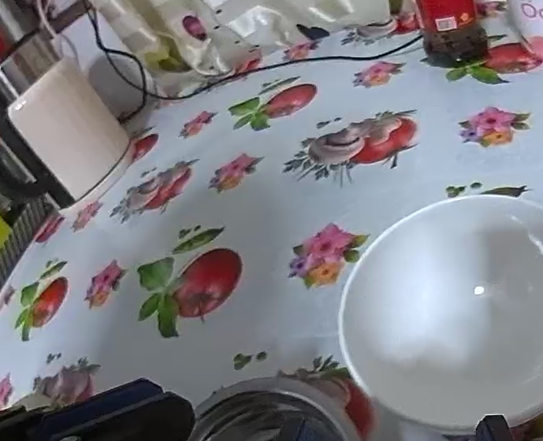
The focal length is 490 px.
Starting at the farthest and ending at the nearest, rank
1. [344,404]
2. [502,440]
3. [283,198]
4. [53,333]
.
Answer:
[53,333]
[283,198]
[344,404]
[502,440]

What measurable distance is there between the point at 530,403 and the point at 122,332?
1.124 feet

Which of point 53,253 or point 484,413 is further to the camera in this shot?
point 53,253

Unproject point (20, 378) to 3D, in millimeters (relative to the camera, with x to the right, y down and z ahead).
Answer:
(-276, 149, 449)

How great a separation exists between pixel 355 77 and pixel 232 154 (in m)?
0.16

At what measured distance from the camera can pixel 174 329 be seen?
0.37m

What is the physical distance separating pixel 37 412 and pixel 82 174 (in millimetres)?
481

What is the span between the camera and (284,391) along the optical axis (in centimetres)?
23.1

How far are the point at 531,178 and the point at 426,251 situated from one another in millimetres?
138

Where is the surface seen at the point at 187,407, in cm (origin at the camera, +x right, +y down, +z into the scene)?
(-3.2, 6.5, 16.3)

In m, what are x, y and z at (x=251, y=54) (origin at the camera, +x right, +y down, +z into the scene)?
(-0.038, -0.239, 0.676)

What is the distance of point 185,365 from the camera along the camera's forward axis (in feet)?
1.10

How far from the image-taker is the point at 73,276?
1.707ft

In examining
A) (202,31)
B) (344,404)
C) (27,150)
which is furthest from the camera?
(202,31)

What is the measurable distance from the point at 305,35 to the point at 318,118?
0.22m

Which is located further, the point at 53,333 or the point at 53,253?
the point at 53,253

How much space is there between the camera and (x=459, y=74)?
1.415 feet

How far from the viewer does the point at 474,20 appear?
412 mm

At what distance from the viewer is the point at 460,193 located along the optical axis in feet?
1.05

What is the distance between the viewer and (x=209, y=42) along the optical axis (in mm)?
692

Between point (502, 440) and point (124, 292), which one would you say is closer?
point (502, 440)

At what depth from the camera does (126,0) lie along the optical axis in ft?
1.97

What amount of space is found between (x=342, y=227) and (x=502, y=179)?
120 millimetres
